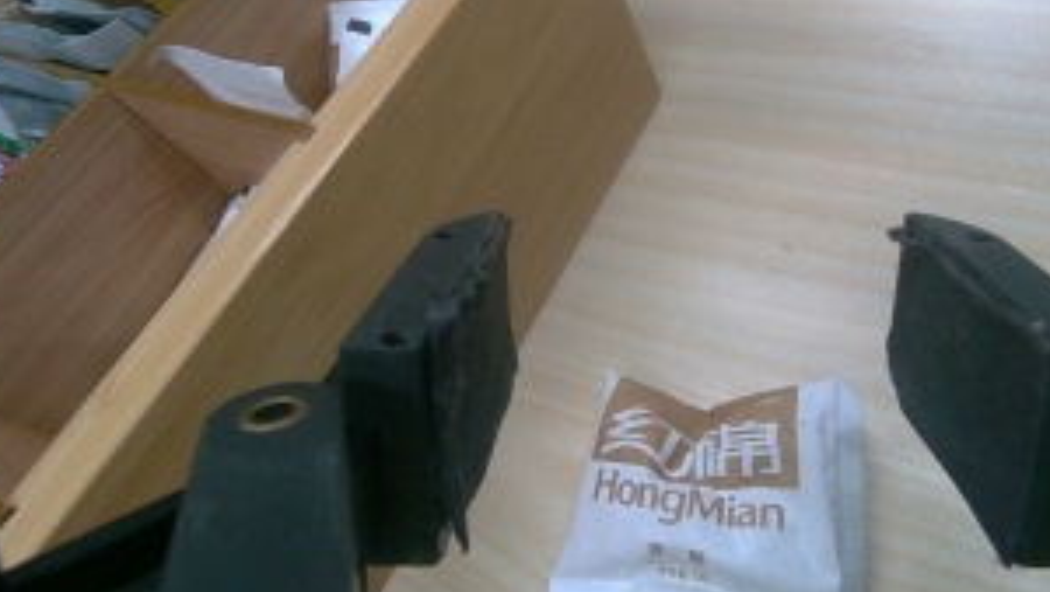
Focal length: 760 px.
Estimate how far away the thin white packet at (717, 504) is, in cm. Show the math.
Real span ≈ 5.2 cm
Edge pixels: (580, 502), (863, 507)
Apparent span = √((863 − 580)² + (507 − 502)²) = 283 px
Distance = focal length × real span ÷ apparent span = 760 × 5.2 ÷ 283 = 14.0 cm
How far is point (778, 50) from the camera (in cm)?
21.6
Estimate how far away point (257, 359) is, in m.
0.123
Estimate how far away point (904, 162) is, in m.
0.182
